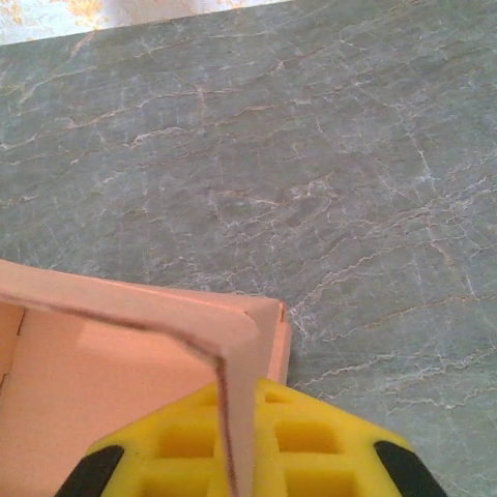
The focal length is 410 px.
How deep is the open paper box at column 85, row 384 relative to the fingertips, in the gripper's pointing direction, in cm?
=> 9.3
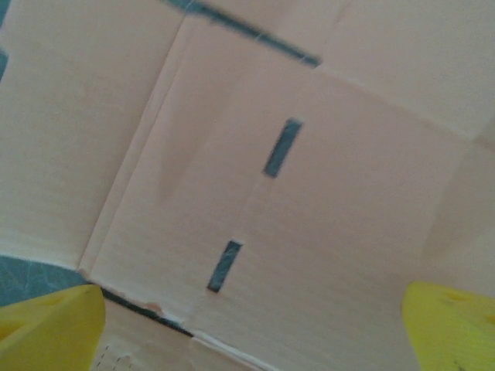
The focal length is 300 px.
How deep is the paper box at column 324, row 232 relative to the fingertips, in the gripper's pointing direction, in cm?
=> 1.5
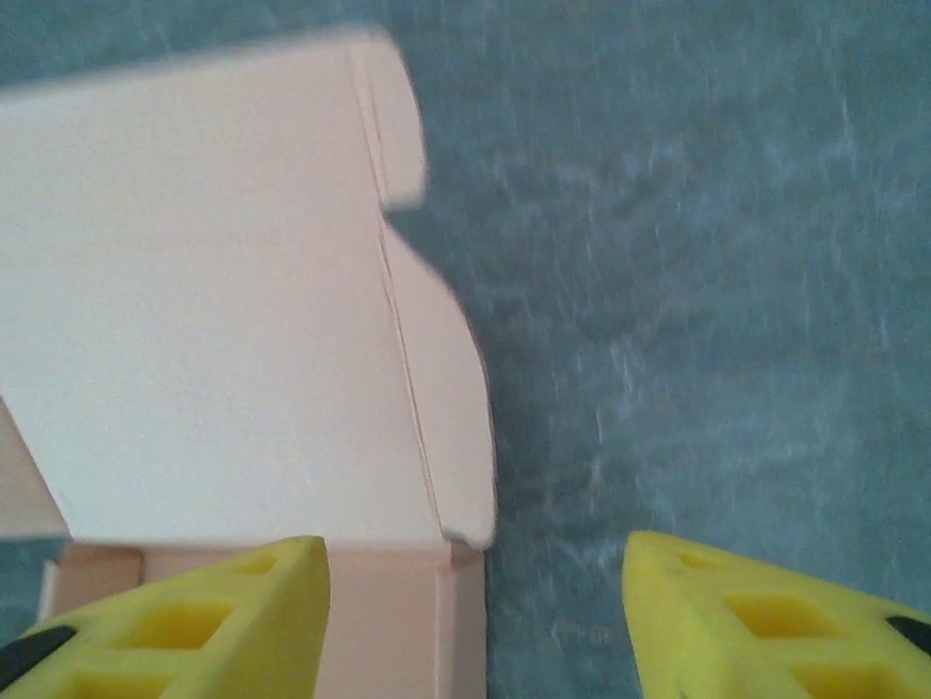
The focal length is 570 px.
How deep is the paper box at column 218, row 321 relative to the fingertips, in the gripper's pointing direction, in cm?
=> 7.7
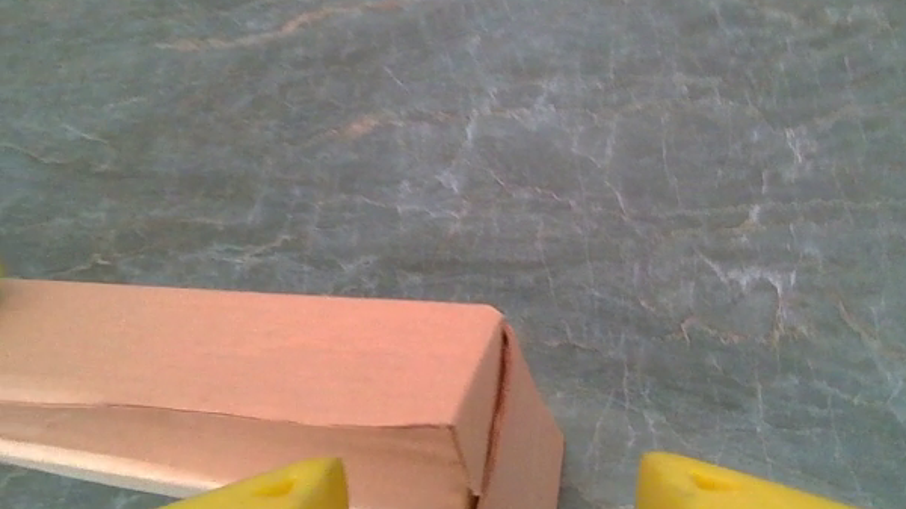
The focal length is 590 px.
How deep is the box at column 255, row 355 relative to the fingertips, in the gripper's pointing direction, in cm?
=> 3.4
